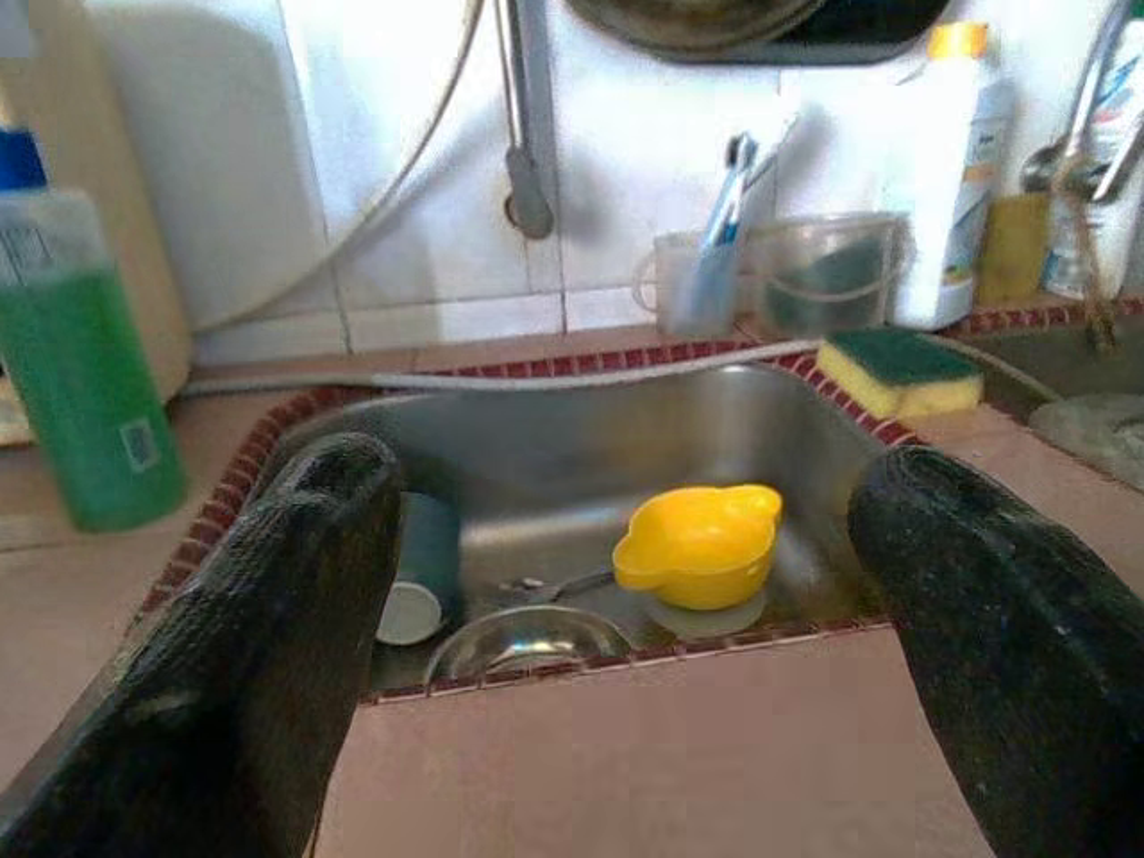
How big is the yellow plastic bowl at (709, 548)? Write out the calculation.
Actual span ≈ 10.9 cm
Opposite edges: (617, 548), (773, 548)
Span in pixels = 773 - 617 = 156 px
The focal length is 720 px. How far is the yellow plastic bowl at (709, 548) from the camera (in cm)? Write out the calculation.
Distance from the camera = focal length * actual span / span in pixels = 720 * 10.9 / 156 = 50.3 cm
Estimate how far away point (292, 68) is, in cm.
52.9
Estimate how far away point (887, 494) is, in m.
0.096
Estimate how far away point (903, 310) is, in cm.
59.4
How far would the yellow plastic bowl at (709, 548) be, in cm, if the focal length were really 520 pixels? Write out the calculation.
Distance from the camera = focal length * actual span / span in pixels = 520 * 10.9 / 156 = 36.3 cm
